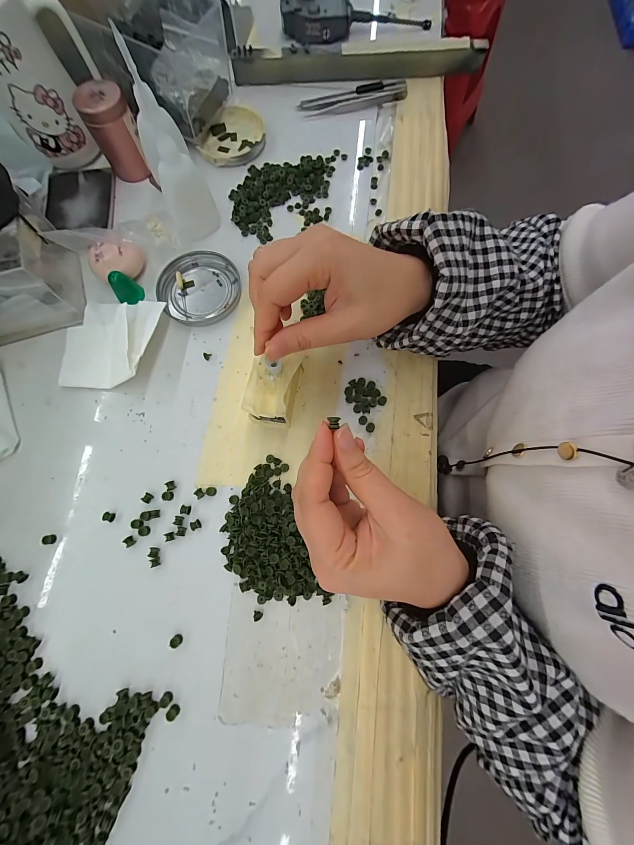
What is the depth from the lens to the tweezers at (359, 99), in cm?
36.6
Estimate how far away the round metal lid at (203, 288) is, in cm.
30.3
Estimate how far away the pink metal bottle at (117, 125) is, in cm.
31.8
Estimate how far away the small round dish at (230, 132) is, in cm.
35.4
